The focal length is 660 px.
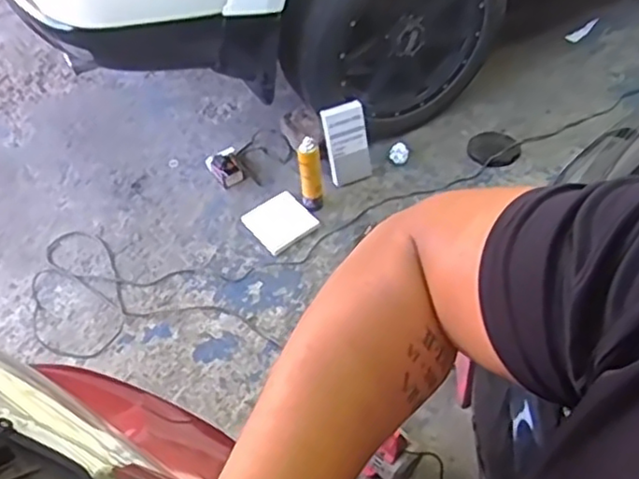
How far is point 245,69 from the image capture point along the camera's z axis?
198.1 cm

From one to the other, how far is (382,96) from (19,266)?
1.313 meters

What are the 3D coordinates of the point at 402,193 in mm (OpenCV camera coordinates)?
(275, -150, 2186)

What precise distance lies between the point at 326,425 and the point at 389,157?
1970mm

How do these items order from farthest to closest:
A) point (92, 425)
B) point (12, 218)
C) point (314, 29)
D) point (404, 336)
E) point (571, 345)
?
point (12, 218), point (314, 29), point (92, 425), point (404, 336), point (571, 345)

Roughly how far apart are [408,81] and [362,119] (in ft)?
0.880

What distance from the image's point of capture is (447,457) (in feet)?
5.351

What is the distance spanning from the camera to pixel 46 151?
2460mm

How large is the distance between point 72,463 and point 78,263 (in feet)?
4.851

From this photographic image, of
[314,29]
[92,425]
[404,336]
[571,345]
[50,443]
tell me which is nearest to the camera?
[571,345]

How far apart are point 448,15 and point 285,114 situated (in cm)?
63.5

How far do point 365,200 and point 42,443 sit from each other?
1.536m

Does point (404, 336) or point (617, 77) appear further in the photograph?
point (617, 77)

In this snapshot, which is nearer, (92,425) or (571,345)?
(571,345)

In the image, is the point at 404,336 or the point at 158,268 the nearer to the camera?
the point at 404,336

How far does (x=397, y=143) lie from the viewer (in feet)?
7.439

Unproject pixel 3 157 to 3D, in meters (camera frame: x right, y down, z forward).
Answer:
(-1.169, -0.302, 2.484)

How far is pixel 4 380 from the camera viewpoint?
85.0cm

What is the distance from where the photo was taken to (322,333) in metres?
0.379

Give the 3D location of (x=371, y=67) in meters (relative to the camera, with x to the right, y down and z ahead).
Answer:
(0.168, -0.552, 2.145)

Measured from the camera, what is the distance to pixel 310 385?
1.202 feet

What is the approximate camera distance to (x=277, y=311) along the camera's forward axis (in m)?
1.955

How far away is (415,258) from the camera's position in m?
0.393
